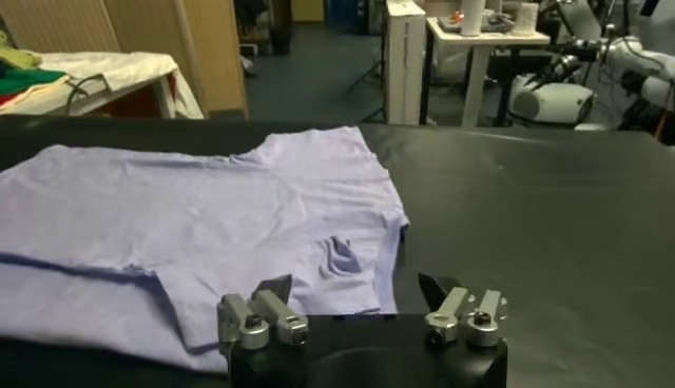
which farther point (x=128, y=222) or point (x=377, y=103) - point (x=377, y=103)
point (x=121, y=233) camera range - 0.4 m
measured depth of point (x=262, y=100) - 3.2 m
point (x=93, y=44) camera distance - 2.1 m
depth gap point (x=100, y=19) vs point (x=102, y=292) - 1.7 m
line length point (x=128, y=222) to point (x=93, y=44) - 2.3 m
